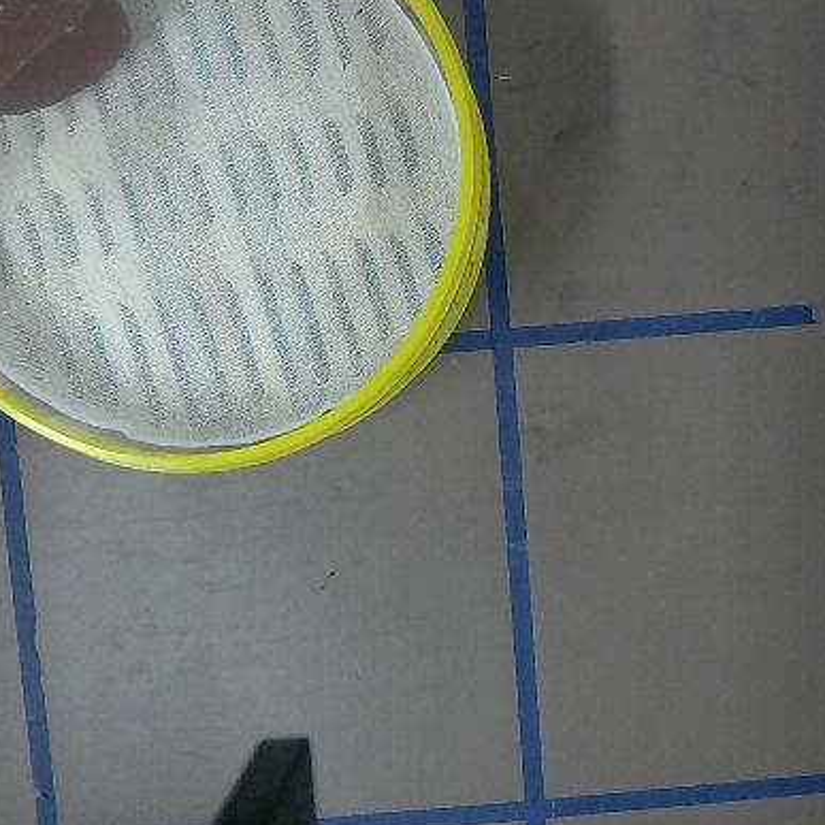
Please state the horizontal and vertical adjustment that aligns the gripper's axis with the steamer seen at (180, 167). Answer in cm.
It's 15.7 cm left and 12.6 cm up.
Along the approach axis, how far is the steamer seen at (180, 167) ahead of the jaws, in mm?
Estimated 254 mm.
